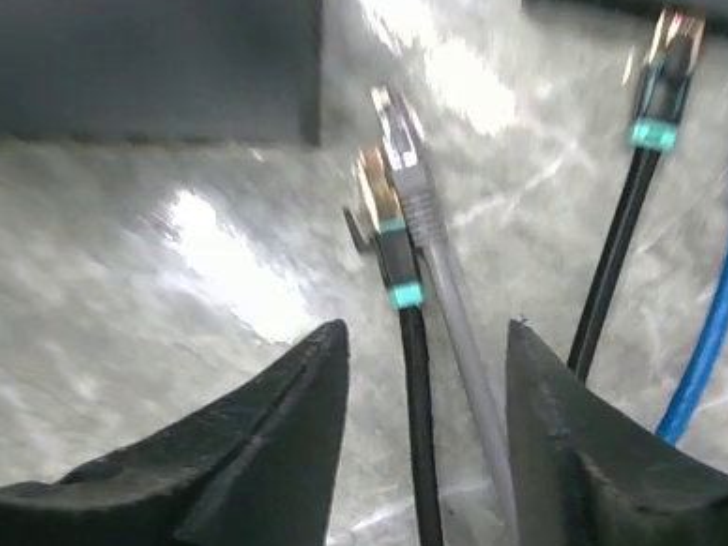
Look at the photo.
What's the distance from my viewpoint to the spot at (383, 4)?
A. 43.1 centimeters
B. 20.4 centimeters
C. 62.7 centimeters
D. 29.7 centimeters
B
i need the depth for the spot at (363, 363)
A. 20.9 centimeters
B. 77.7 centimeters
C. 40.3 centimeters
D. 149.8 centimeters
A
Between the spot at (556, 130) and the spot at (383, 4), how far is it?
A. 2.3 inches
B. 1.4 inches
A
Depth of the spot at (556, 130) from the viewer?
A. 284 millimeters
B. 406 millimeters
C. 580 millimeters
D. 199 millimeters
D
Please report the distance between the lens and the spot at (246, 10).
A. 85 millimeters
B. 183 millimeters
B
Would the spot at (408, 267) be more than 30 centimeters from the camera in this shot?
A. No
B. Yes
A
